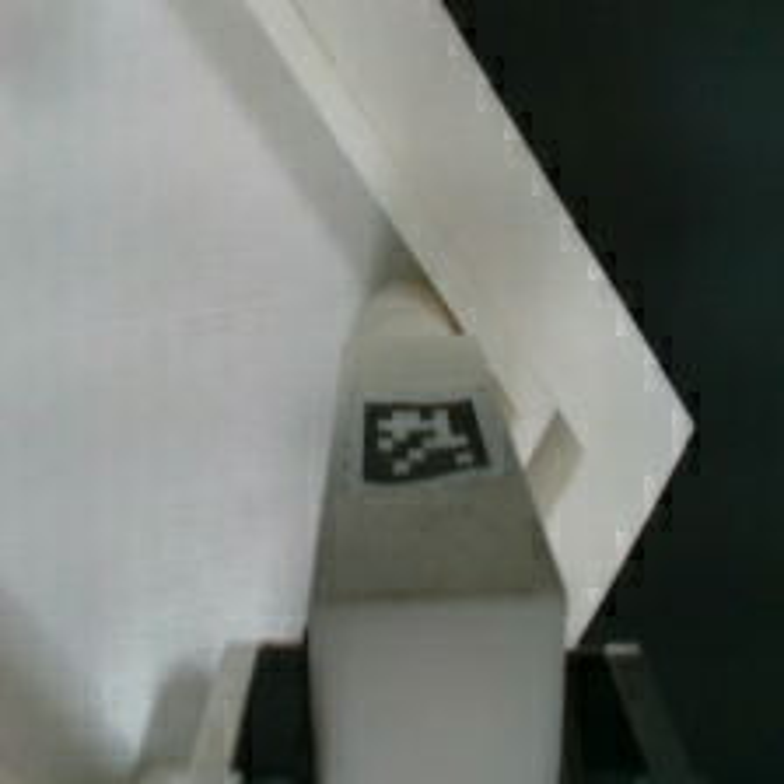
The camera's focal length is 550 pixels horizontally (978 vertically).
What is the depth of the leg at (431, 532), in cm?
6.6
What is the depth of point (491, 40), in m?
0.144
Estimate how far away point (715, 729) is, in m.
0.183
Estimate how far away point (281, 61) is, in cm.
13.9
